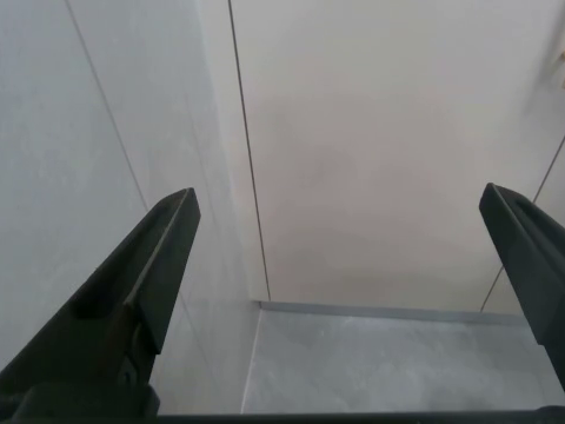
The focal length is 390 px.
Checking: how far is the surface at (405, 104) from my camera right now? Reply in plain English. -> Seen from the camera, the surface at (405, 104) lies at a depth of 42.0 cm.
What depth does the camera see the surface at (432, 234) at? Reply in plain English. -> From the lens, the surface at (432, 234) is about 55.4 cm away.
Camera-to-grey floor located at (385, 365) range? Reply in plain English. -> Seen from the camera, the grey floor located at (385, 365) lies at a depth of 69.6 cm.
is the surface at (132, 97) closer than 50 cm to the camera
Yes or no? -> yes
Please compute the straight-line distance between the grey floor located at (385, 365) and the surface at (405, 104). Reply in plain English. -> The straight-line distance between the grey floor located at (385, 365) and the surface at (405, 104) is 49.3 cm.
